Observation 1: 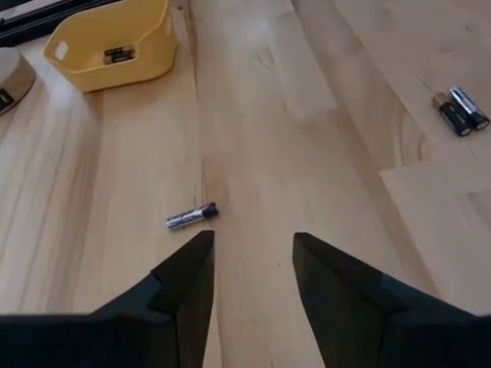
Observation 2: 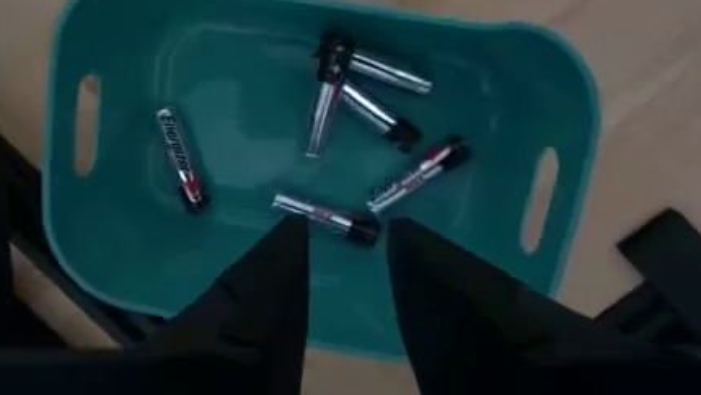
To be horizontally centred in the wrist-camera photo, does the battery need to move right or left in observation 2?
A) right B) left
A
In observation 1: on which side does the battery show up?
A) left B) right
B
